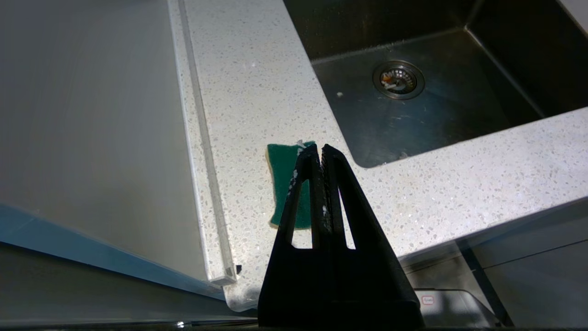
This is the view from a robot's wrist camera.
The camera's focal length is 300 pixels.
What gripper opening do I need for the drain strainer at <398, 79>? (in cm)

11.6 centimeters.

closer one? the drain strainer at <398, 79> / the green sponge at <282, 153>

The green sponge.

